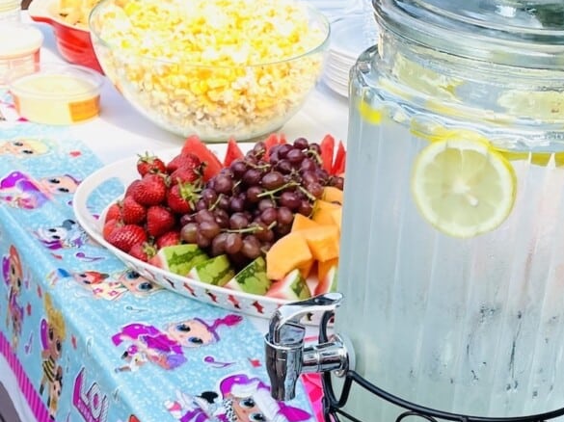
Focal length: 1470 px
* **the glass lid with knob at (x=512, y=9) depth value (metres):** 0.89
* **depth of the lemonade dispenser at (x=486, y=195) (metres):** 0.92
